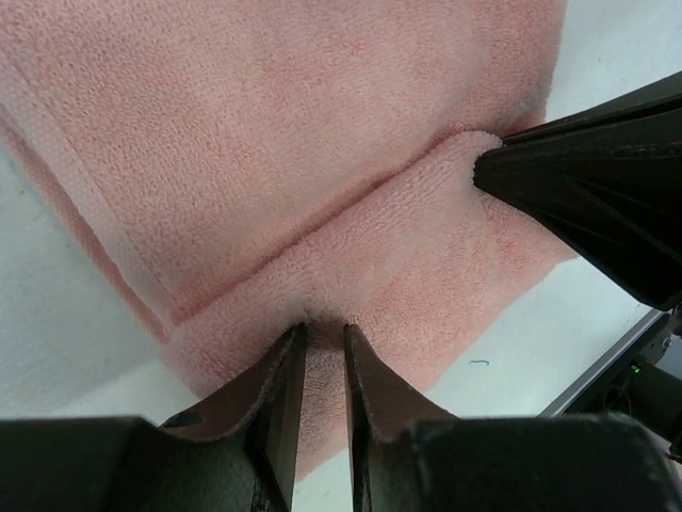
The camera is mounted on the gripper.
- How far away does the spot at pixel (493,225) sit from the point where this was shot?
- 180 mm.
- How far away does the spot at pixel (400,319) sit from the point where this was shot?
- 161 mm.
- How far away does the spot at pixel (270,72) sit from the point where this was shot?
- 114 mm.
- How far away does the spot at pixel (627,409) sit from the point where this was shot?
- 444 mm.
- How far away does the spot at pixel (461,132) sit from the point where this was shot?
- 158 mm.
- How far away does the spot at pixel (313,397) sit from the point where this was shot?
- 156 mm.
